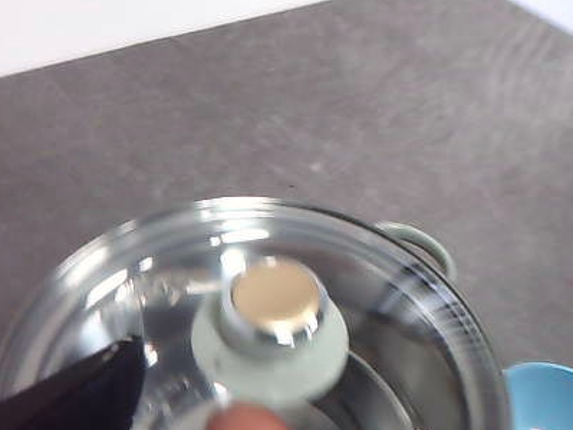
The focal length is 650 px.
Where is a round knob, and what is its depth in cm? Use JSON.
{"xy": [273, 305], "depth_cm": 28.2}
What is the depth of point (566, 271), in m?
0.609
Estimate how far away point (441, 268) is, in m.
0.429
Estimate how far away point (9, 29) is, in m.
0.655
